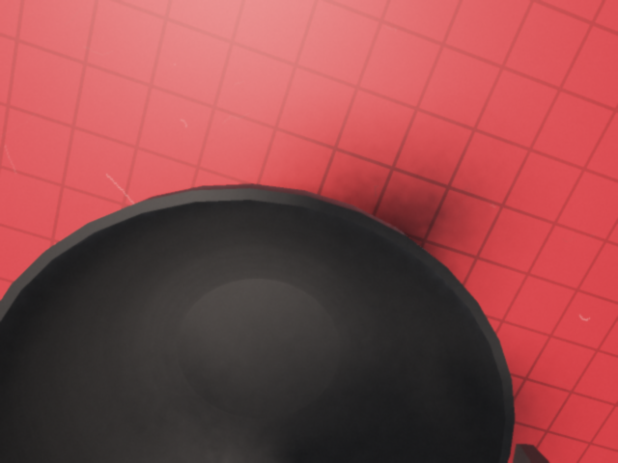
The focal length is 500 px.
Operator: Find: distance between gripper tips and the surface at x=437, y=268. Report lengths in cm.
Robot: 7.2 centimetres.
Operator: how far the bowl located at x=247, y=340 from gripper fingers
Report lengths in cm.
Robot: 11.2 centimetres.
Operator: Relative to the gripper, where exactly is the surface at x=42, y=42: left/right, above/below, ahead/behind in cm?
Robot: Left: 7.5 centimetres, then up: 7.3 centimetres, then forward: 10.6 centimetres.
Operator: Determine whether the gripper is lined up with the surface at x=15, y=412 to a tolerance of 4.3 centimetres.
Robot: Nope.
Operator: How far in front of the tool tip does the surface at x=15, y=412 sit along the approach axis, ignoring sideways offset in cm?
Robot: 6.6 centimetres.
